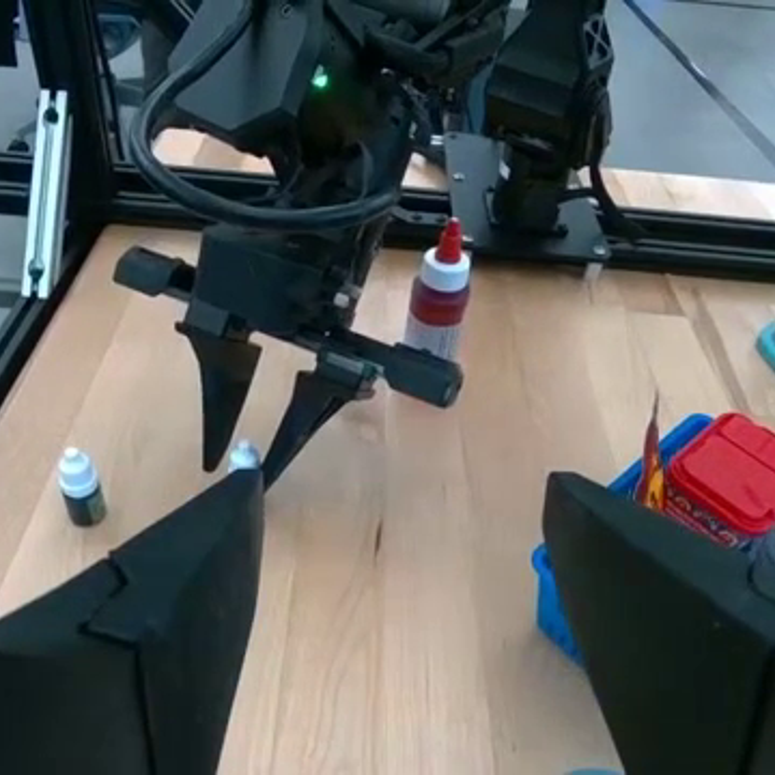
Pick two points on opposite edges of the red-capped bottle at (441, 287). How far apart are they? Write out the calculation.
Actual size: about 3.1 cm
Endpoints: (414, 282), (467, 292)
Apparent size = sqrt((467 - 414)^2 + (292 - 282)^2) = 54 px
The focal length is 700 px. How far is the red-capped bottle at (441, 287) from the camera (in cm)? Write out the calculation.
Depth = focal length * actual size / apparent size = 700 * 3.1 / 54 = 40.2 cm
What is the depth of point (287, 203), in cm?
31.4
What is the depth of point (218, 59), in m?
0.270
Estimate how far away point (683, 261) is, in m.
0.585
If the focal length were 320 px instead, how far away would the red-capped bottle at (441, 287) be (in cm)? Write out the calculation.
Depth = focal length * actual size / apparent size = 320 * 3.1 / 54 = 18.4 cm
